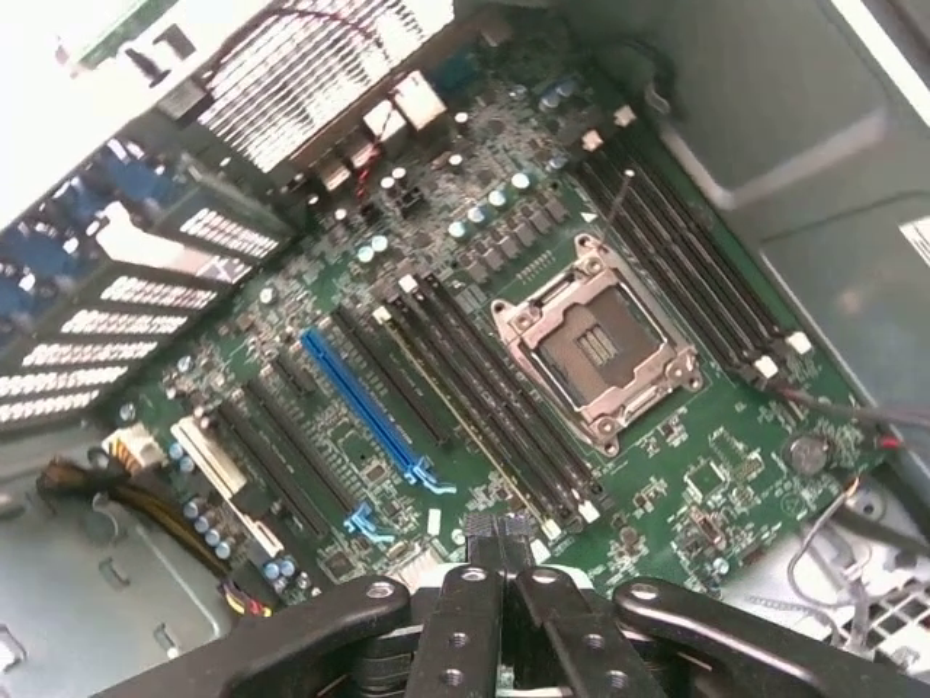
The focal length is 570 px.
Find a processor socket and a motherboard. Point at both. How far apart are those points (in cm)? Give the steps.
Processor socket: at (592, 335), depth ≈ 30.6 cm
Motherboard: at (515, 320), depth ≈ 30.1 cm
Gap in the image plane ≈ 4.2 cm
Depth gap = 30.6 - 30.1 = 0.5 cm
Total distance = √(gap in the image plane² + depth gap²) = √(4.2² + 0.5²) = 4.2 cm
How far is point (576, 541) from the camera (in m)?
0.312
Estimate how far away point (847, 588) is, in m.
0.323
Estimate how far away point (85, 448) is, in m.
0.295
